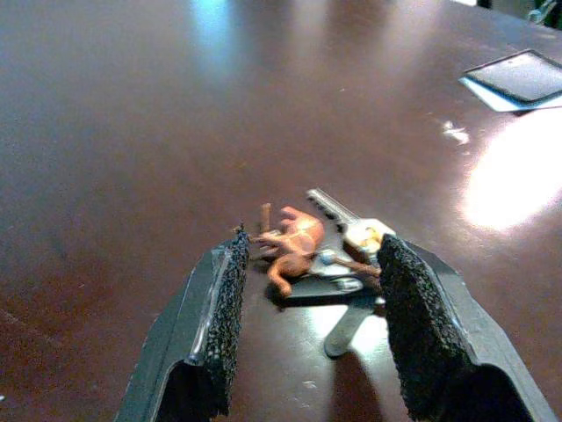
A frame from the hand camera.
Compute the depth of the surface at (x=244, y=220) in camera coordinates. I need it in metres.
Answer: Looks like 0.16 metres.
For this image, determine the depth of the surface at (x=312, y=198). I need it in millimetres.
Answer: About 172 millimetres.
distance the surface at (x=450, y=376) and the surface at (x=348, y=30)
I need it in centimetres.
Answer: Approximately 33 centimetres.
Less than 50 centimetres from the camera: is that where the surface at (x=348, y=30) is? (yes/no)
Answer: Yes
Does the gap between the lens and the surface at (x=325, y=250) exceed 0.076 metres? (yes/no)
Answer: Yes
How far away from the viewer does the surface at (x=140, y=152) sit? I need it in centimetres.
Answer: Maybe 19 centimetres.
